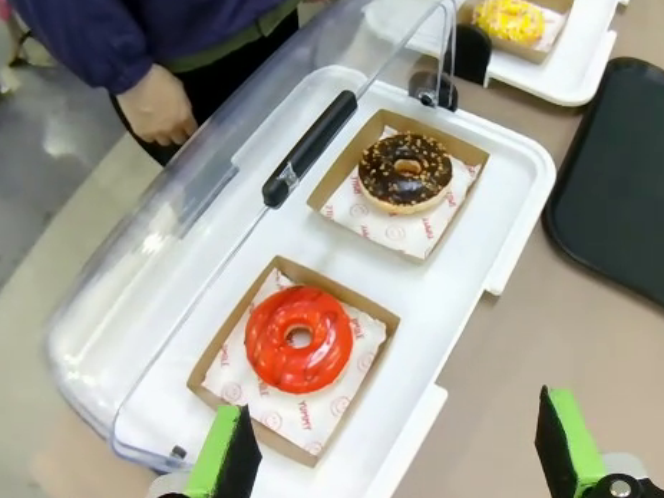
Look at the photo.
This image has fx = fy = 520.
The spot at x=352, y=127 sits 0.574 m from the camera.
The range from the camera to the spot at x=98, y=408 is 0.276 m.
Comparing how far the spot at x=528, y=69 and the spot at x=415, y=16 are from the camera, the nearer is the spot at x=415, y=16.
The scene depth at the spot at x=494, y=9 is 0.609 m.
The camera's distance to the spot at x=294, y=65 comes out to 0.379 m.
